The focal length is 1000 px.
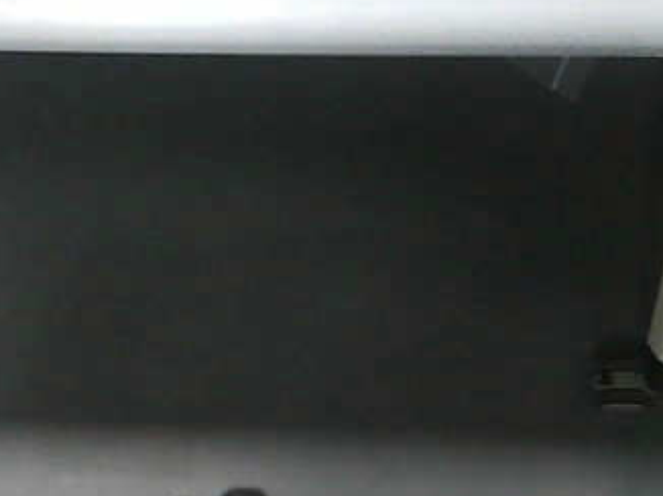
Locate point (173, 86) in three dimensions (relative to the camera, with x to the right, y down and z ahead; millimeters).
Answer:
(-183, -188, 1163)

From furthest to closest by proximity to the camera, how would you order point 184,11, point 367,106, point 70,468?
point 367,106
point 70,468
point 184,11

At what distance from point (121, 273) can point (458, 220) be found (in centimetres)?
38.0

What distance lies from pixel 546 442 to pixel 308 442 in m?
0.25

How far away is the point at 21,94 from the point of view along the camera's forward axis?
3.770ft

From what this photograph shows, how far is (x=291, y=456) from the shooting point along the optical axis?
1.06 m

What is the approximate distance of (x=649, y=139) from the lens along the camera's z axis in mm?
1177

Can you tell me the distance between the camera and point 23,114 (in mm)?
1144

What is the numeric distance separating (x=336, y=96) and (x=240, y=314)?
27.8 centimetres

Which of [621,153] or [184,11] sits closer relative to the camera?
[184,11]

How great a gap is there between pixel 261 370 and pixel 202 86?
0.34 m

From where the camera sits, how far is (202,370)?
108.0 cm

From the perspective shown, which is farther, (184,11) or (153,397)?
(153,397)

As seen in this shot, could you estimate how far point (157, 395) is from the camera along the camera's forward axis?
3.512ft

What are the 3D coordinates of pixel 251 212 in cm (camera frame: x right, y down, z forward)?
(-9.0, -4.0, 112.8)

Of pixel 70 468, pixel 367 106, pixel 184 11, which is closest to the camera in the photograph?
pixel 184 11

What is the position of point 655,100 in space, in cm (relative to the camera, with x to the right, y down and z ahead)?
(35.6, -16.2, 118.7)

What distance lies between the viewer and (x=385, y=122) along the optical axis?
3.835ft

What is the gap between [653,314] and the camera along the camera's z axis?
1120 millimetres

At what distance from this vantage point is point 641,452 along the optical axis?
3.563ft

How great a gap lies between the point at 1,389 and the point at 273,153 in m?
0.41

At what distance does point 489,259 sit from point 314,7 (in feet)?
2.52
